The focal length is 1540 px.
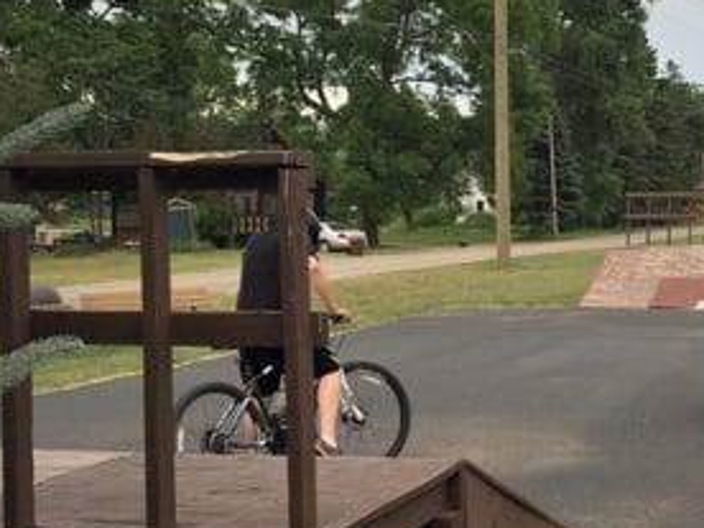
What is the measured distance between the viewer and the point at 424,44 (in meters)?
57.8

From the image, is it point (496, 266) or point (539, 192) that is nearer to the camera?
point (496, 266)

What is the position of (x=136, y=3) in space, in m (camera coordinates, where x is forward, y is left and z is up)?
(62.78, 8.51, 10.35)

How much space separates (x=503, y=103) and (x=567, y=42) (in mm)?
44947

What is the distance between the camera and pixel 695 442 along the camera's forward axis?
31.8 ft

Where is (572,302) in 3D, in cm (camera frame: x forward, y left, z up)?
(2386, -344, -60)

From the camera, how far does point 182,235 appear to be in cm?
5603

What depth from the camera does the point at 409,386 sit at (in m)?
13.2

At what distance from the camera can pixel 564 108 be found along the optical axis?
256 feet

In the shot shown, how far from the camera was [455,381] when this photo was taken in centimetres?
1345

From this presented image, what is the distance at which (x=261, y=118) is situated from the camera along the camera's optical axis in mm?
57317

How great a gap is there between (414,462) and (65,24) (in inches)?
2238

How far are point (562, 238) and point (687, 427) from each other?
58696 mm

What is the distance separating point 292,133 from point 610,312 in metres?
35.7

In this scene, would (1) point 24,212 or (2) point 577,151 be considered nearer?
(1) point 24,212

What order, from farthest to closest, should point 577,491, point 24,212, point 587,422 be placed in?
point 587,422
point 577,491
point 24,212

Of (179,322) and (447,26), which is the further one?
(447,26)

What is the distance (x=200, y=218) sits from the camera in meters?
57.8

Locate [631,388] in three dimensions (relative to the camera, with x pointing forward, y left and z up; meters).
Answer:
(12.49, -2.29, -1.03)

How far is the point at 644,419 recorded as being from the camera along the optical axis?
1074cm

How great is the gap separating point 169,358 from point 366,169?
53.0m

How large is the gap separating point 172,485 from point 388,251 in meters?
51.3

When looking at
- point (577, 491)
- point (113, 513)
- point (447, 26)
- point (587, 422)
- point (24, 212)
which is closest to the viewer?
point (24, 212)
